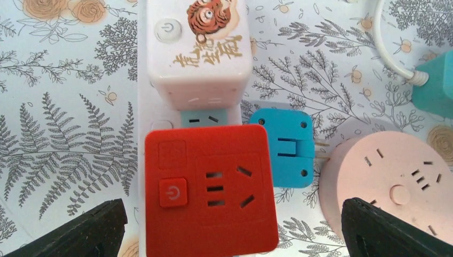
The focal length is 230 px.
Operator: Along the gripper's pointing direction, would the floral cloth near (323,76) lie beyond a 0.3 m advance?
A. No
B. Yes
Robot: A. No
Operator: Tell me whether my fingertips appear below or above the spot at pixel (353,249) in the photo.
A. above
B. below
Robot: A. above
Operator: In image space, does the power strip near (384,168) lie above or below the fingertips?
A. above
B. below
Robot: A. above
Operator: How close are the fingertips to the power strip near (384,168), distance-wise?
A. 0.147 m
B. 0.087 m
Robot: A. 0.147 m
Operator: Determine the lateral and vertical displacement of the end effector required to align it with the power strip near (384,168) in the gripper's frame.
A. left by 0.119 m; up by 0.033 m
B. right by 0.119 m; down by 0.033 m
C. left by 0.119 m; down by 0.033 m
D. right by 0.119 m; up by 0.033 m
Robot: B. right by 0.119 m; down by 0.033 m
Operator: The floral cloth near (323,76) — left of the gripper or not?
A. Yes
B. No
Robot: B. No
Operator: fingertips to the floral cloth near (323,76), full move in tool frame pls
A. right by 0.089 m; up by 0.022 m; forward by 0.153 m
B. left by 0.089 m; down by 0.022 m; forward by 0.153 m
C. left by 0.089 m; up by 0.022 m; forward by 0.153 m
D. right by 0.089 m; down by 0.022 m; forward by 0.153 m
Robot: A. right by 0.089 m; up by 0.022 m; forward by 0.153 m
